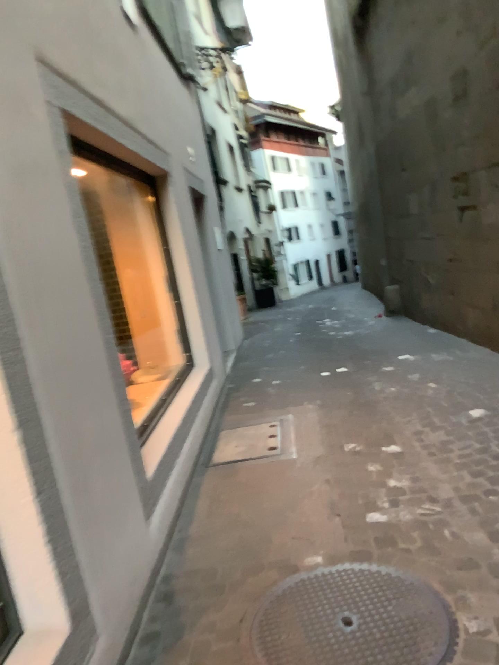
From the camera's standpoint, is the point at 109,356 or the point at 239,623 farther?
the point at 109,356

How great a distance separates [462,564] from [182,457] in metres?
1.62

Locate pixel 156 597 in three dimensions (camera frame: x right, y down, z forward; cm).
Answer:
(-37, 111, 223)

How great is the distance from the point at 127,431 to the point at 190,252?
9.23ft

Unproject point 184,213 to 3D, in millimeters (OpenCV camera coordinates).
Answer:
(-565, -996, 4883)

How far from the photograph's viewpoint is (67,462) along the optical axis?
1.72 meters

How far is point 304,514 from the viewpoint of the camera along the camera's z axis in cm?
273

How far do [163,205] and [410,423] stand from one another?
101 inches

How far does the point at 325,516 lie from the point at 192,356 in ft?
7.95

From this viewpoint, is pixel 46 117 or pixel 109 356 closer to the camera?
pixel 46 117

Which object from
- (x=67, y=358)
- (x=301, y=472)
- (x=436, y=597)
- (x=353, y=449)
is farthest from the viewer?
(x=353, y=449)

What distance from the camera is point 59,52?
2312 mm

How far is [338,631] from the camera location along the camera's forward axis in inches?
74.3

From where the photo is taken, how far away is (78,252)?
2062 mm

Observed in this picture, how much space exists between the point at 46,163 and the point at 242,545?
1826mm

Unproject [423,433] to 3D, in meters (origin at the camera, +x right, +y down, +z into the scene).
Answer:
(1.11, 0.69, 3.49)

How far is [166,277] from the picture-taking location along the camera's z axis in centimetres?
473

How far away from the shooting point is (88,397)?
6.49 feet

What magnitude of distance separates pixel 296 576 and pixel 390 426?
1719 millimetres

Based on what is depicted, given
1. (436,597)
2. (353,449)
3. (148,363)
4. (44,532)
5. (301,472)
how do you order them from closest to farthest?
(44,532) → (436,597) → (301,472) → (353,449) → (148,363)

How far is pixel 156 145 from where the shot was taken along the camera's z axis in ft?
13.1

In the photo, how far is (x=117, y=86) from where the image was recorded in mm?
3152

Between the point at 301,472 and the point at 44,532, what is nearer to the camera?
the point at 44,532
